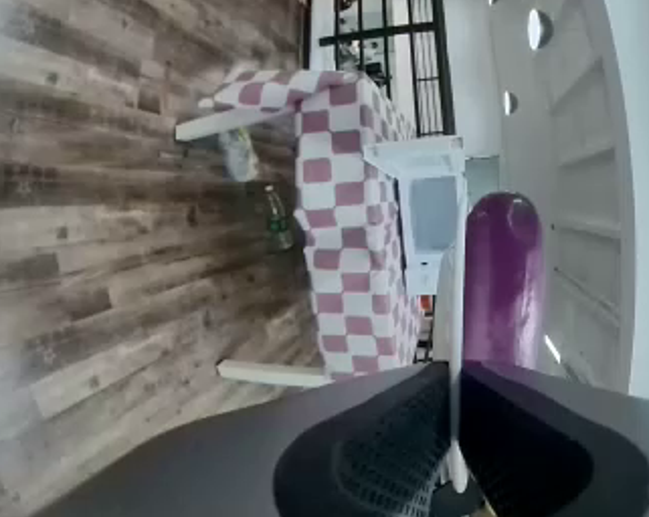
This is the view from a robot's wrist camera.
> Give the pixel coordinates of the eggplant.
column 502, row 281
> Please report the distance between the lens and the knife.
I don't see the knife anywhere in the frame.
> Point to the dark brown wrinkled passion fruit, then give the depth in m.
I can't spot any dark brown wrinkled passion fruit.
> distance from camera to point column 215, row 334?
The camera is 1.315m from point column 215, row 334.
